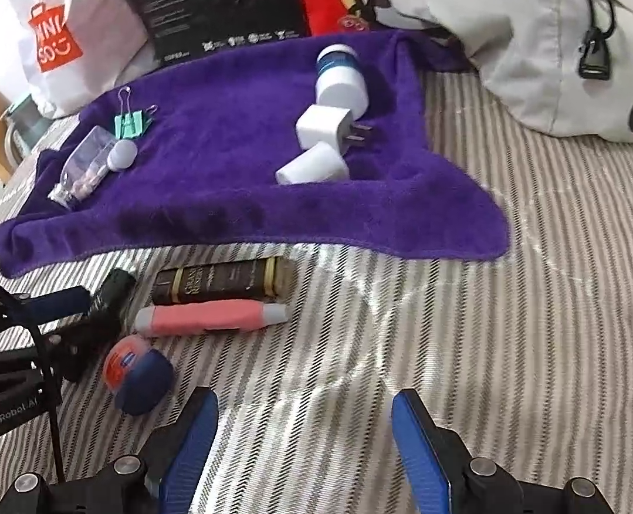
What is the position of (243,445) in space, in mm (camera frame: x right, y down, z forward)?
(-33, 84, 143)

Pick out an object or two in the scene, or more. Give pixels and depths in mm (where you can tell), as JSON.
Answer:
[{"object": "soft grey fabric bag", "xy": [562, 21]}, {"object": "bed", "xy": [562, 314], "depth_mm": 149}]

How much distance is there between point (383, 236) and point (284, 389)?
0.288 ft

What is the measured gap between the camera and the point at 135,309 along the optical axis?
0.199 metres

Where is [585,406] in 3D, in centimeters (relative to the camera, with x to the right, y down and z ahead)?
(12.6, 6.4, 12.2)

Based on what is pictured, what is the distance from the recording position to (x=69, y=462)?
0.482ft

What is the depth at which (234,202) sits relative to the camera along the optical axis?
0.183 m

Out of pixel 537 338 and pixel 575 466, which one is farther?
pixel 537 338

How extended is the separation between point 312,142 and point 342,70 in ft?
0.216

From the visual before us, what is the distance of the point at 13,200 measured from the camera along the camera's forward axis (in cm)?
34.5

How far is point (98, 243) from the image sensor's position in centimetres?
22.2

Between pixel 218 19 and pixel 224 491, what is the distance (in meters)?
0.452

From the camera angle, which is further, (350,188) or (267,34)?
(267,34)

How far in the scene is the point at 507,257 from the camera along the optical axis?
0.173 meters

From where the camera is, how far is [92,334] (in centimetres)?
17.8

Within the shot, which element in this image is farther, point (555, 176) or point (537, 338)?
point (555, 176)

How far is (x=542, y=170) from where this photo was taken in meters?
0.204

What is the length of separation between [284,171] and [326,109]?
0.062m
